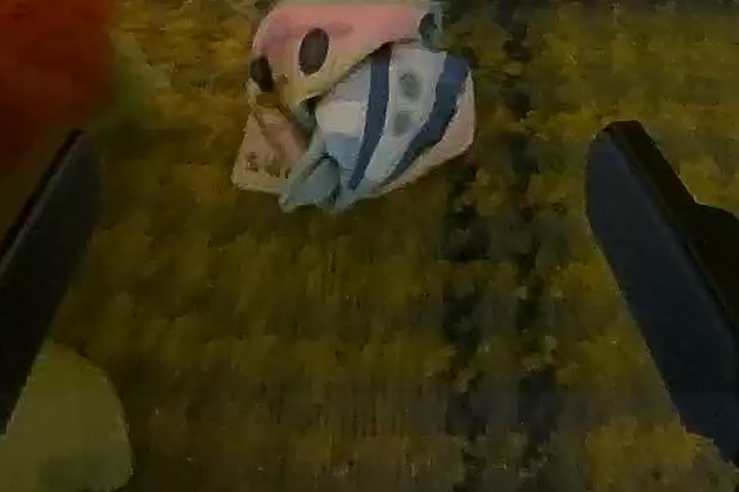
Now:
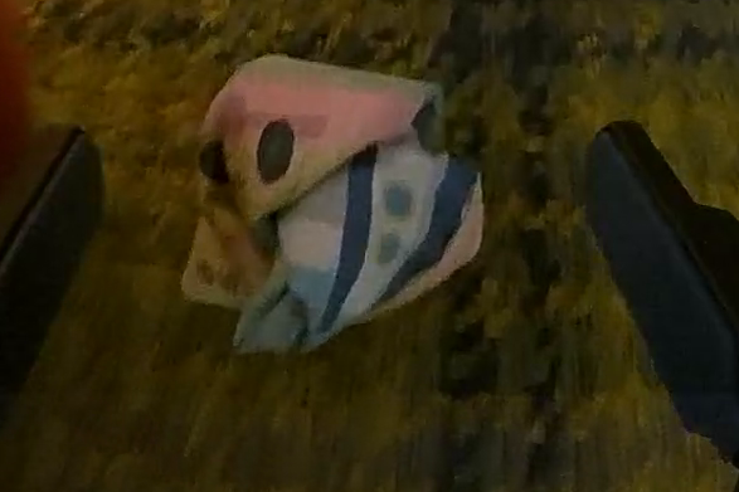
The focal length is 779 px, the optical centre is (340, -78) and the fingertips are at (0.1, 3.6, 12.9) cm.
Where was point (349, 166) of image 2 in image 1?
[371, 59]
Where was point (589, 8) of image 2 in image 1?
out of view
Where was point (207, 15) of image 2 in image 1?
out of view
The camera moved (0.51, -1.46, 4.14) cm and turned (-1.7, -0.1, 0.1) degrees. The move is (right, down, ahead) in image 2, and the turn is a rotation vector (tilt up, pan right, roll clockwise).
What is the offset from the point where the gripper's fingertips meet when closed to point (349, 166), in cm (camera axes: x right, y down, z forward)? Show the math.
Match in image 1: (371, 59)
Lens distortion: small
Corrected for the turn = (371, 59) rotated by (1.7, 0.1, -0.1) degrees = (372, 35)
Parallax in y = 35 − 166 = -131 px
Pixels from centre = 35 − (-78) = 113 px
Depth = (focal length × move down − pixels from centre × move ahead) / parallax = (779 × (-1.46) − 113 × 4.14) / (-131) = (-1137.34 − 467.82) / (-131) = -1605.16 / (-131) = 12.3 cm
Right of the camera ≈ 0.1 cm
Down from the camera ≈ 4.0 cm
From the fingertips = (right, down, depth) − fingertips = (0.1, 4.0, 12.3) − (0.1, 3.6, 12.9) = (0.0, 0.4, -0.6) cm
Between the fingers? yes
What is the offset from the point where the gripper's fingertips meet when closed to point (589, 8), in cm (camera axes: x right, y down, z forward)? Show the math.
Match in image 1: out of view, so can't triangulate
Depth ≈ 18.1 cm
Right of the camera ≈ 6.0 cm
Down from the camera ≈ 2.1 cm
From the fingertips = (right, down, depth) − fingertips = (6.0, 2.1, 18.1) − (0.1, 3.6, 12.9) = (5.9, -1.5, 5.2) cm
Between the fingers? no
